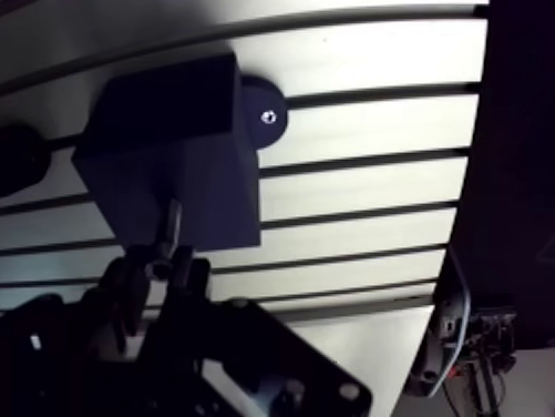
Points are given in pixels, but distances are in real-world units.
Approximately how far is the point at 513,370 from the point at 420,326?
2.895 metres

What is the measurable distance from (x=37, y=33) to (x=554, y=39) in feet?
4.925

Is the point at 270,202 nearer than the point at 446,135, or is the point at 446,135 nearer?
the point at 446,135

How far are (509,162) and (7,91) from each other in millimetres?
1702

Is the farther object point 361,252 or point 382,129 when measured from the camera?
point 361,252

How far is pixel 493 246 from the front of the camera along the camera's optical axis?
1893 millimetres

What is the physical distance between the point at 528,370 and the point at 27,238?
3343mm

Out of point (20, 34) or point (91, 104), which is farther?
point (91, 104)

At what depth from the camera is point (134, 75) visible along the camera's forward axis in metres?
0.217

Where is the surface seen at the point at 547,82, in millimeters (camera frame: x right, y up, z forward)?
(977, 450, 1249)

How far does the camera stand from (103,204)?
0.192m

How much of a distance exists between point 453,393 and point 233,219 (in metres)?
2.825

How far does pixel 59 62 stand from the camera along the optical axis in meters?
0.209

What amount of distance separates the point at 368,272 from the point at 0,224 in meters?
0.319

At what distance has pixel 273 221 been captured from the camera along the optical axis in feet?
1.044

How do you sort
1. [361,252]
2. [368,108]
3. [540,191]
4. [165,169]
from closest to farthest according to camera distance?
[165,169], [368,108], [361,252], [540,191]

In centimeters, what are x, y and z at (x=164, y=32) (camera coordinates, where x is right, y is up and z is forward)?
(-5.8, 9.3, 20.4)

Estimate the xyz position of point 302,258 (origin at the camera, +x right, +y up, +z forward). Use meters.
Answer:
(0.021, -0.041, 0.342)

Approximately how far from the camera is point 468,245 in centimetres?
187.0

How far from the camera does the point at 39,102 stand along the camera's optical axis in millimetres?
227

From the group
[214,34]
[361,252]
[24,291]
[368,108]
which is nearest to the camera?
[214,34]

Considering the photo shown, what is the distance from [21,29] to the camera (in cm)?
19.1

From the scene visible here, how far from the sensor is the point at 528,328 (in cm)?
259.1
